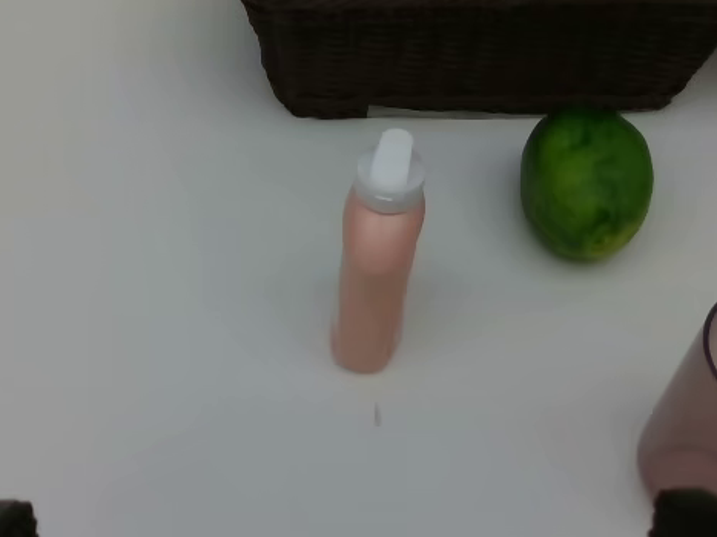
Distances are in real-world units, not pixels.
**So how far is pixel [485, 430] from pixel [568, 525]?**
Approximately 5.3 centimeters

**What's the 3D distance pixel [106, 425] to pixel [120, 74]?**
Approximately 23.1 centimeters

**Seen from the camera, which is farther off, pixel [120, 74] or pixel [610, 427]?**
Pixel [120, 74]

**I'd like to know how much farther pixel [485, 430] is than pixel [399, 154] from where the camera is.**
Approximately 7.0 centimeters

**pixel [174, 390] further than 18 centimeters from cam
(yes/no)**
Yes

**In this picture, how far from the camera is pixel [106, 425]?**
Approximately 40.5 centimeters

